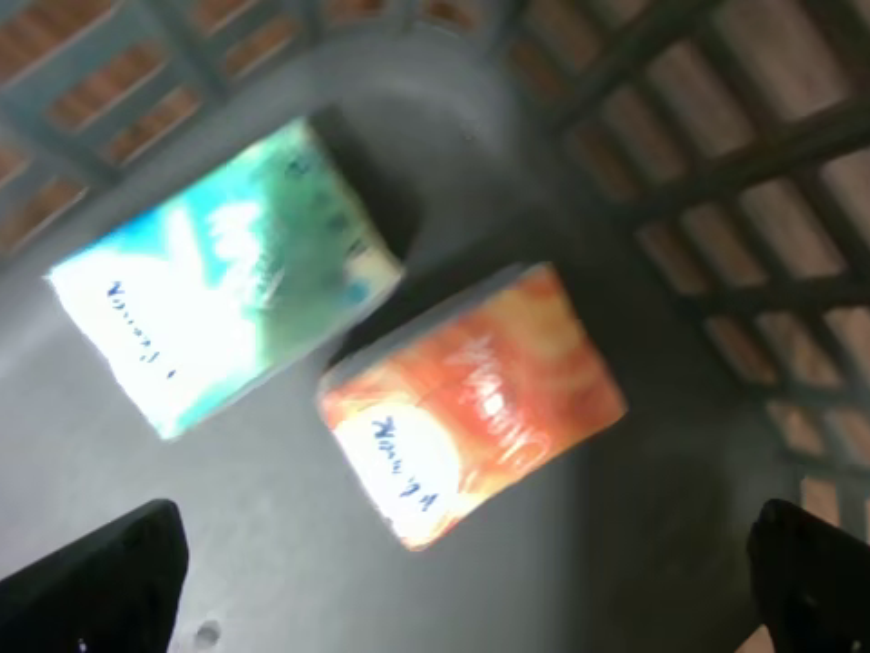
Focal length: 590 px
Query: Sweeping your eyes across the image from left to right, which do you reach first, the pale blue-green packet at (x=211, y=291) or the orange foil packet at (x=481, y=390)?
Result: The pale blue-green packet.
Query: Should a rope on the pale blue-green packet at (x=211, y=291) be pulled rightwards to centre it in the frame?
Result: Yes.
